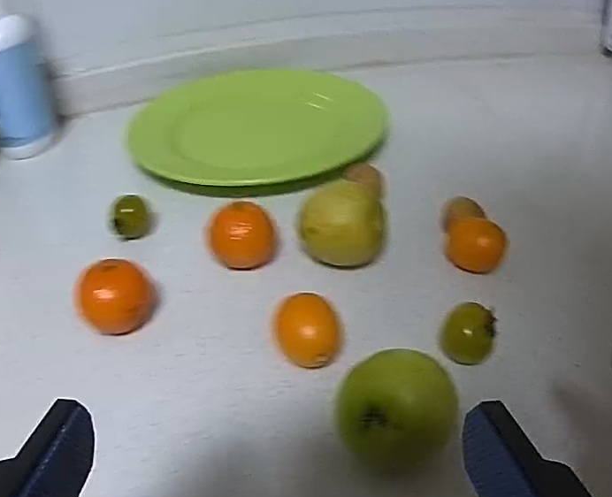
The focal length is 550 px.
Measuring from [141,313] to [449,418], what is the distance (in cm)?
16.8

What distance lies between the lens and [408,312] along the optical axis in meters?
0.30

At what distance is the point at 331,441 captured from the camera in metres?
0.23

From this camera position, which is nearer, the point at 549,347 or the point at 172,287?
the point at 549,347

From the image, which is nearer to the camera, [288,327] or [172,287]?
[288,327]

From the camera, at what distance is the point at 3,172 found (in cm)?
44.8

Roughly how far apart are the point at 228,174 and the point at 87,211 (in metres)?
0.11

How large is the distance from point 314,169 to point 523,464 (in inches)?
12.37

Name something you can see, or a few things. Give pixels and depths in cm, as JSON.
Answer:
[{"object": "green apple", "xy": [397, 410], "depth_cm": 19.6}, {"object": "green plate", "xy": [258, 129], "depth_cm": 46.6}]

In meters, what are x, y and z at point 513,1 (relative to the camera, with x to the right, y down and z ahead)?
(0.270, -0.318, 0.614)

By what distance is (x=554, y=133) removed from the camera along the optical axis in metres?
0.47

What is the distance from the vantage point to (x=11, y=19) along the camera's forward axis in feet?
1.31

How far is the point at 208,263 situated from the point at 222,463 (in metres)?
0.14

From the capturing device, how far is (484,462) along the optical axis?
0.329 feet

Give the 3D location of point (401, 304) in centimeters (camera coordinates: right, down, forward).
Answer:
(5.3, 3.1, 30.0)

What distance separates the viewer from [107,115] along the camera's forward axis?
528mm

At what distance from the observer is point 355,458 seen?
8.86 inches

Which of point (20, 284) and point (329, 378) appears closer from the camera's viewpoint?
point (329, 378)
